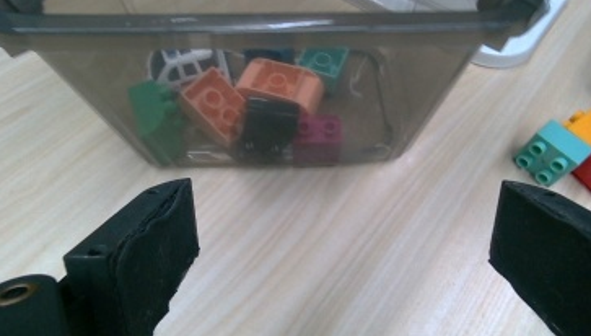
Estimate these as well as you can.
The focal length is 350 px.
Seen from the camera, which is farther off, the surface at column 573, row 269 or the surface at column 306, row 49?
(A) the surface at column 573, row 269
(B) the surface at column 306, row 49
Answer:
(B)
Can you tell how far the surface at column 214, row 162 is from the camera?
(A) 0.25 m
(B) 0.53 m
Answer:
(A)
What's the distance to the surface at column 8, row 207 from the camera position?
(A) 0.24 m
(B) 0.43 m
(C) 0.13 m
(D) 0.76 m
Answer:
(A)
